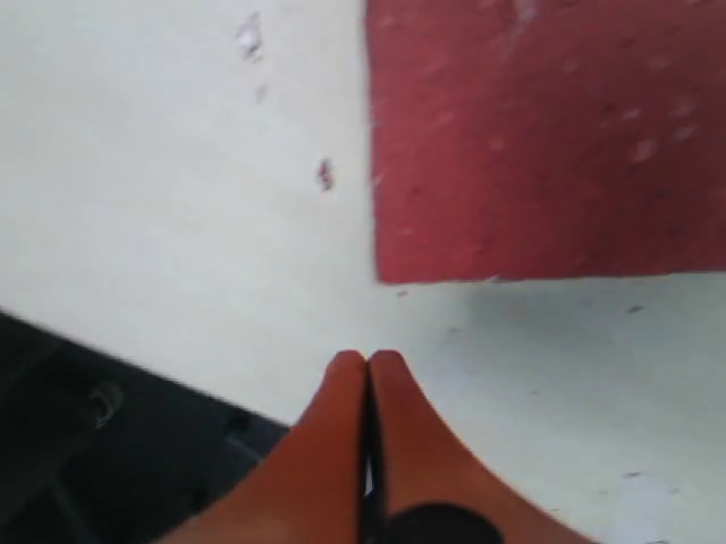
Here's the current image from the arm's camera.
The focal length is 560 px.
Q: What's the straight distance from point [267, 214] over to point [564, 452]? Give it in centimetres.
A: My estimate is 15.3 cm.
Q: Work out which of point [568, 262] and point [126, 24] is closer to the camera.
A: It's point [568, 262].
Q: From the camera, how far is point [564, 452]? Give it in centimetres.
A: Looks like 22.7 cm.
Q: which of point [161, 329] and point [62, 499] does the camera see from farther away
A: Looks like point [62, 499].
Q: How far are point [568, 262] and point [132, 416] from each other? Give it in centimetres.
A: Estimated: 151.0 cm.
Q: Is point [267, 214] or point [132, 416] the nearer one?
A: Point [267, 214], by the look of it.
